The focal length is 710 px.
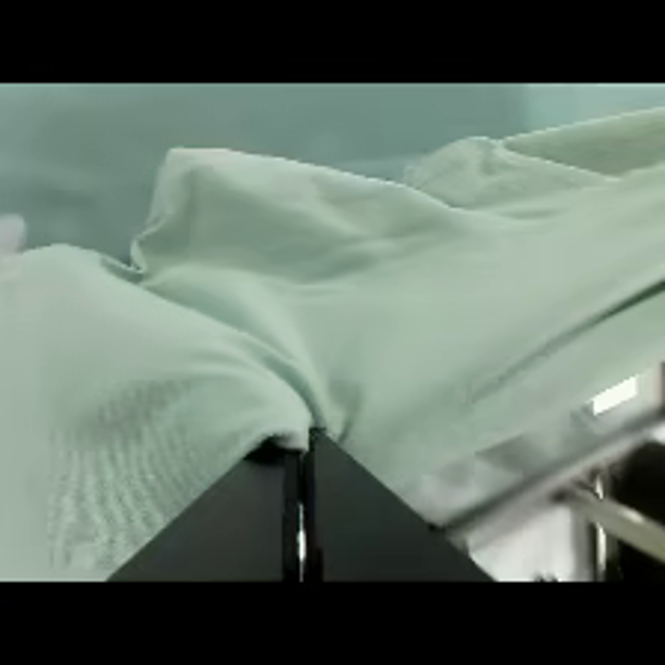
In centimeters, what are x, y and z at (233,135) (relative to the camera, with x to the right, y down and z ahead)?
(-4.1, -11.2, 38.2)

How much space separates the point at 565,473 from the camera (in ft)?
1.912

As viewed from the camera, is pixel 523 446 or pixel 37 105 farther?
pixel 523 446

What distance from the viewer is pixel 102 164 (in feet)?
1.104

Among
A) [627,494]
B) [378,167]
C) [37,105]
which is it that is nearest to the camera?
[37,105]

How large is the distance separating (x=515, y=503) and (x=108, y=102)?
0.400 m

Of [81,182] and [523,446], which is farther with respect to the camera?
[523,446]

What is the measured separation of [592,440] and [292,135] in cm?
38.8

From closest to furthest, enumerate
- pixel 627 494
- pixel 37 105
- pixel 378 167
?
pixel 37 105, pixel 378 167, pixel 627 494

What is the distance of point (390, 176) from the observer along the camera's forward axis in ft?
1.493

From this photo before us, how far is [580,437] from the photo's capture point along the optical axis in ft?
1.989

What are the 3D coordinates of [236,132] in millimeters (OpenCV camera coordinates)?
(-40, -114, 383)

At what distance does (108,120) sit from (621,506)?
0.515 m

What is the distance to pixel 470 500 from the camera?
518 mm

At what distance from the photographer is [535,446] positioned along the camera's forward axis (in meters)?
0.566

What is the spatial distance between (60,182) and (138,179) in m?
0.038

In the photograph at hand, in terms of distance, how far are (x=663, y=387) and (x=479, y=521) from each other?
288 mm

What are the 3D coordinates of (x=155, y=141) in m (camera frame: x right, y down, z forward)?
(-0.076, -0.101, 0.353)

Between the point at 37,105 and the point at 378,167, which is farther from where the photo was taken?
the point at 378,167

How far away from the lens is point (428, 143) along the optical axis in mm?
476

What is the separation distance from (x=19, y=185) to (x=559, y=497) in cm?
46.3

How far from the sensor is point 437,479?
49.7 centimetres

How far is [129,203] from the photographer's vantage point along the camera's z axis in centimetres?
34.5
